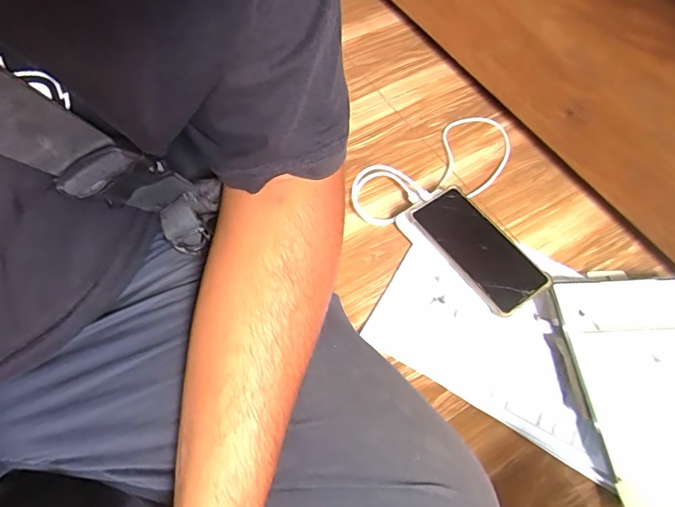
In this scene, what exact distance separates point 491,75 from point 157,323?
23.02 inches

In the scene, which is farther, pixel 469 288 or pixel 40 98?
pixel 469 288

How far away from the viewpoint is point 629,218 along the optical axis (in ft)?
1.94

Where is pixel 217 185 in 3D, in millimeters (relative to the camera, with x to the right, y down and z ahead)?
(-91, -51, 346)

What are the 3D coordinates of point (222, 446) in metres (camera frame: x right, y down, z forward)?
(-0.064, 0.107, 0.256)

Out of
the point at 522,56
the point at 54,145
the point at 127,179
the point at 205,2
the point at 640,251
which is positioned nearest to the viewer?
the point at 205,2

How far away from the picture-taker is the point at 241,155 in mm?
275

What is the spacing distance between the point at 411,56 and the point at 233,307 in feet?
2.15

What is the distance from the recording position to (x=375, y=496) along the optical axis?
0.938 ft

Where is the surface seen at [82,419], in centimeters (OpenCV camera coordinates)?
(-17.3, 11.3, 31.3)

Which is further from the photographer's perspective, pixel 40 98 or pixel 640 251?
pixel 640 251

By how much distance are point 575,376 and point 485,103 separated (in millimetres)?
438

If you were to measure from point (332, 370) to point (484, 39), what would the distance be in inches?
21.82

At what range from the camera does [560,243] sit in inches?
22.75

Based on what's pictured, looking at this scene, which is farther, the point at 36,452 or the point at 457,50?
the point at 457,50

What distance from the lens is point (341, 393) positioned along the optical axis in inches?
12.77

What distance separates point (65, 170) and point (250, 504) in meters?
0.21

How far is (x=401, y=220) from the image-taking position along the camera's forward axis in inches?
22.93

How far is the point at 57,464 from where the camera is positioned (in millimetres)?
315

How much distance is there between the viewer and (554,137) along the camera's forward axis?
2.006ft

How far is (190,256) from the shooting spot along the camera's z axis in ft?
1.26

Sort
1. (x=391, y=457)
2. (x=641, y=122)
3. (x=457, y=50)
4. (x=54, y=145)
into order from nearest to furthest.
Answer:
(x=54, y=145), (x=391, y=457), (x=641, y=122), (x=457, y=50)

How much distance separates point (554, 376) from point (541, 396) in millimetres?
29
